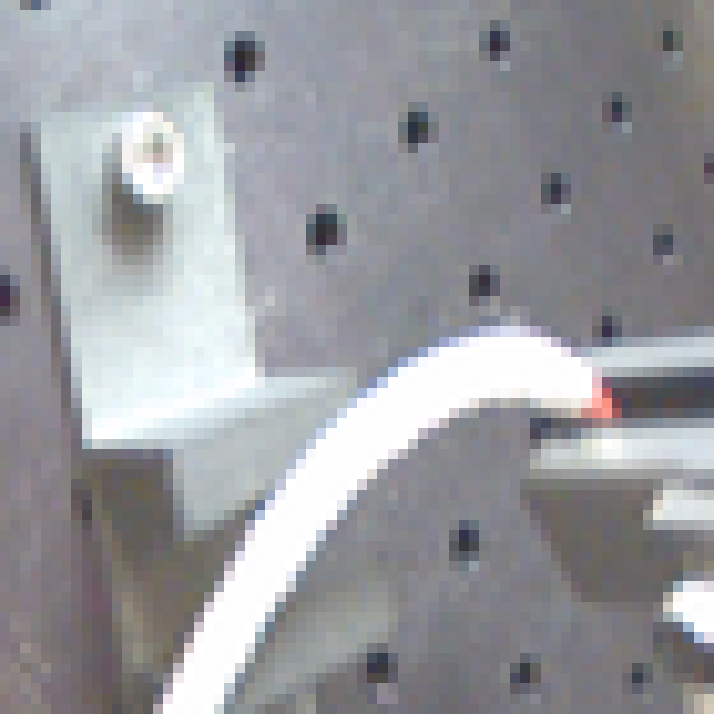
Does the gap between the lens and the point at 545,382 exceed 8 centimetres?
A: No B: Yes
B
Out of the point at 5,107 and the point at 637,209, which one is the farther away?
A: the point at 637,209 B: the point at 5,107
A
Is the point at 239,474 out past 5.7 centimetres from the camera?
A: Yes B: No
A
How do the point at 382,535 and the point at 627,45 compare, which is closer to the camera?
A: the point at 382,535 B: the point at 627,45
A
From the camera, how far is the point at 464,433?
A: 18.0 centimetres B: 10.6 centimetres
A
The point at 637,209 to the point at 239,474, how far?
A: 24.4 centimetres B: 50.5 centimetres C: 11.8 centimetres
C
